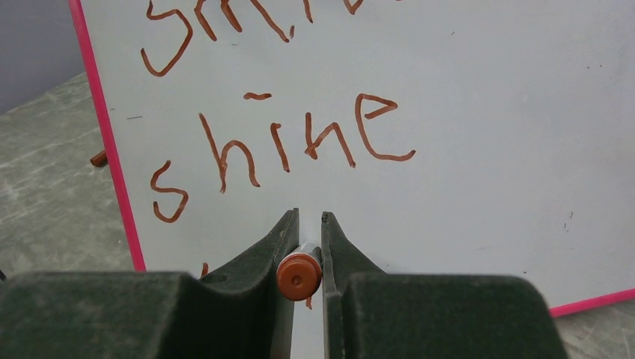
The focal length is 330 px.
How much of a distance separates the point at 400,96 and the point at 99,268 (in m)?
0.302

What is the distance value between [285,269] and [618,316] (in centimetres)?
26.9

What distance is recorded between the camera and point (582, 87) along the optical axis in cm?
20.3

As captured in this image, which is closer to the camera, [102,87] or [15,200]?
[102,87]

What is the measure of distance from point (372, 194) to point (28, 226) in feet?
1.212

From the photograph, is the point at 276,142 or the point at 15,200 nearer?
the point at 276,142

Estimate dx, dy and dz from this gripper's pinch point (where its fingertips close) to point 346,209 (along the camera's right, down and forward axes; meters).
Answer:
(0.020, 0.001, 0.050)

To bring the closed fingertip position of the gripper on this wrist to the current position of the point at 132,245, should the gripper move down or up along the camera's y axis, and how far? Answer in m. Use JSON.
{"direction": "down", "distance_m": 0.022}

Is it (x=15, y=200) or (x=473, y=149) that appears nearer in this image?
(x=473, y=149)

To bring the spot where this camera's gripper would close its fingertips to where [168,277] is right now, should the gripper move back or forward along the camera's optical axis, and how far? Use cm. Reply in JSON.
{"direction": "back", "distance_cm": 11.5}

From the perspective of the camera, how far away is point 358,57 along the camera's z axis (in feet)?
0.643

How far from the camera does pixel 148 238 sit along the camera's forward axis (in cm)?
19.4

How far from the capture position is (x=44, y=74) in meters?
0.538

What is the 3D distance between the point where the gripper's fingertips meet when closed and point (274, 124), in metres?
0.073

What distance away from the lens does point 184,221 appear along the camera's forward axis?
7.68 inches

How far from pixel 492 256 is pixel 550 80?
4.59 inches

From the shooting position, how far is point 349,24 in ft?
0.639

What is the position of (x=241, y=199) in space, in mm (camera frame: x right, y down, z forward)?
(-49, 13, 197)

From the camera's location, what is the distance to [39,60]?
1.738ft

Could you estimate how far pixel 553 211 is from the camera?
0.205 meters

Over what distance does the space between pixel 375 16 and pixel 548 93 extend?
0.119 meters

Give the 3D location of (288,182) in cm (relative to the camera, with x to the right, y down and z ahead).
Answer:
(-2.1, 0.3, 19.8)

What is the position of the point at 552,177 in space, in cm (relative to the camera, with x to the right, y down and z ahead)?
(14.5, 0.0, 20.4)

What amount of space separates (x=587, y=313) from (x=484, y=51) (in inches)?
7.81

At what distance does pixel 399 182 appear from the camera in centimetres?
20.0
